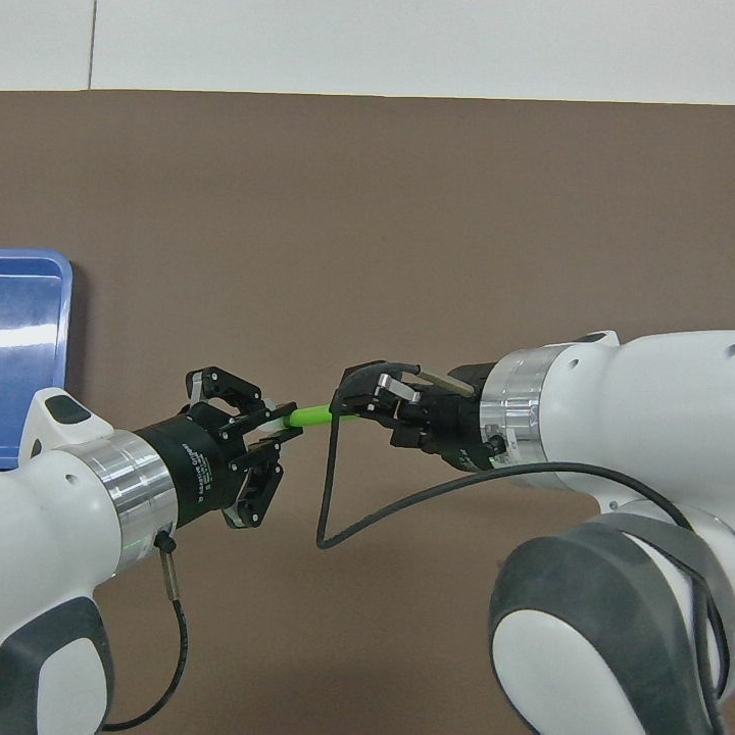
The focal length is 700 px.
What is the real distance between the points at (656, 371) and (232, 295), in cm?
64.8
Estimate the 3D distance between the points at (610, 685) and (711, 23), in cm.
97.5
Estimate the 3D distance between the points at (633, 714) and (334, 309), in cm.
67.1
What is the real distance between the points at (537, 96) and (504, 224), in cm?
18.3
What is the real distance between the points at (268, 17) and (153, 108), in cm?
20.0
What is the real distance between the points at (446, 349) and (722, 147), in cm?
46.0
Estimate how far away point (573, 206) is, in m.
0.920
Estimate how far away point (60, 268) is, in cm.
87.4
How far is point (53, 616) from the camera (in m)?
0.381
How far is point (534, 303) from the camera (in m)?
0.897
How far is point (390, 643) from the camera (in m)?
0.834
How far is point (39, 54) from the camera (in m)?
0.936
